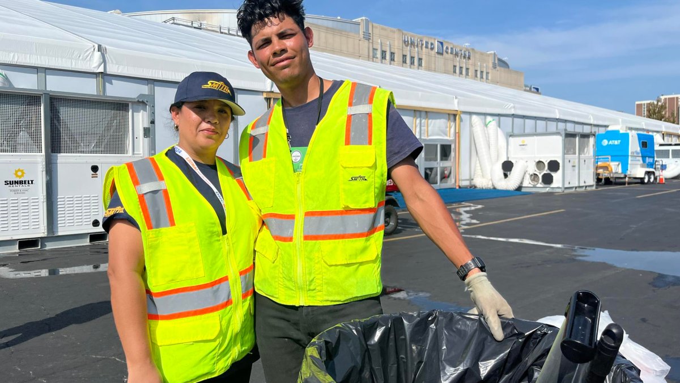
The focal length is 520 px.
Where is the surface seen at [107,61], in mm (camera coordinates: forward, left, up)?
(10094, 4543, 2534)

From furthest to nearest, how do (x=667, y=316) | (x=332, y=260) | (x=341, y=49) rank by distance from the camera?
(x=341, y=49) → (x=667, y=316) → (x=332, y=260)

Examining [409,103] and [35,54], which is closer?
[35,54]

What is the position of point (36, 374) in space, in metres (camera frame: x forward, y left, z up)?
(3.77, 2.21, -1.34)

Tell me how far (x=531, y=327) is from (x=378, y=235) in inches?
26.0

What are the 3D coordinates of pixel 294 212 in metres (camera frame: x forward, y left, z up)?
(2.01, 0.17, -0.08)

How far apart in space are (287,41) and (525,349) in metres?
1.49

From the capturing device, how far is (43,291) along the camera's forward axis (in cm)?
611

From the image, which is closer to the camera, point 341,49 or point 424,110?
point 424,110

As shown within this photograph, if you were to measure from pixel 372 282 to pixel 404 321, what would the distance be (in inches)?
7.8

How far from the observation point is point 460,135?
2073 cm

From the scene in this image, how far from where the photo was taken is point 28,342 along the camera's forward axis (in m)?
4.45

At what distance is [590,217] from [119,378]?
11.9 m

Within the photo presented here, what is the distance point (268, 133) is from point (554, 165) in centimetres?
2078

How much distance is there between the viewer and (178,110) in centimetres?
213

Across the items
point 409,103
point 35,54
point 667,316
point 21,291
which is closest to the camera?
point 667,316

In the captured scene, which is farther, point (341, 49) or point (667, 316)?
point (341, 49)

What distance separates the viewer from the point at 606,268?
7121mm

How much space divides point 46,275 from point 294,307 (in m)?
6.27

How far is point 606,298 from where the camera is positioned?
5.60 metres

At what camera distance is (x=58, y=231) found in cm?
933

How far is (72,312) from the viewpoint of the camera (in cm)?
529

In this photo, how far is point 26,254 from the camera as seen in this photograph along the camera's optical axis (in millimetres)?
8602
